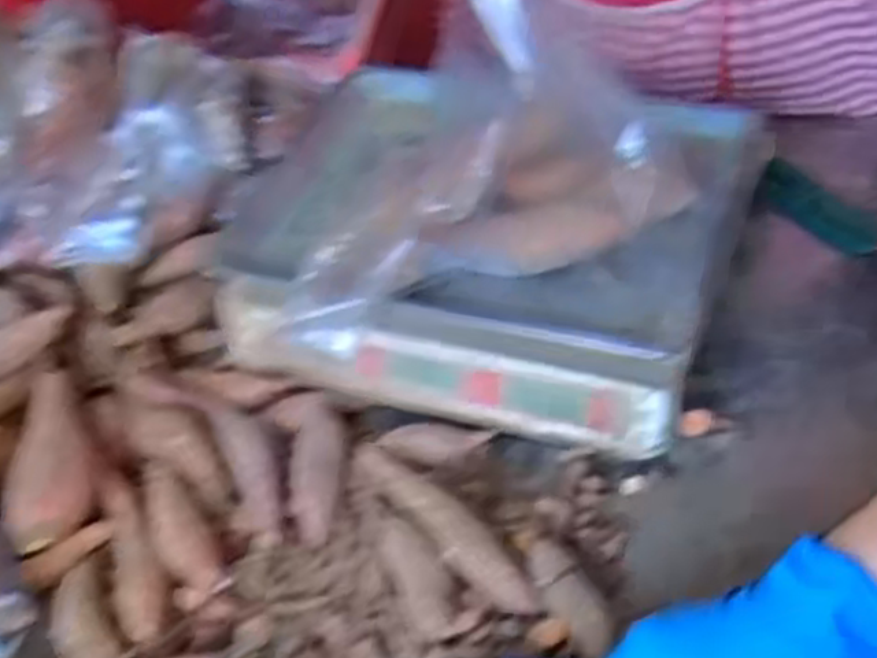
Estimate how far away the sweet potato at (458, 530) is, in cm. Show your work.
Edge pixels: (365, 444), (535, 613)
Actual size: about 14.7 cm
Size in the image = sqrt((535 - 365)^2 + (613 - 444)^2) = 240 px
Focal length: about 1060 px
Depth = focal length * actual size / size in the image = 1060 * 14.7 / 240 = 64.9 cm
